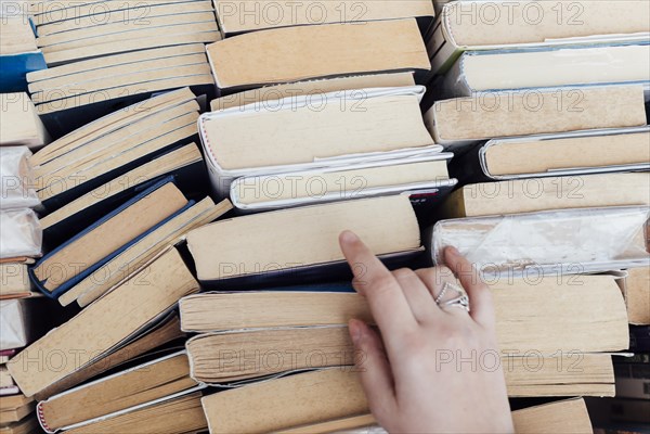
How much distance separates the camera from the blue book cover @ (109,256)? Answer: It's roughly 607mm from the lens.
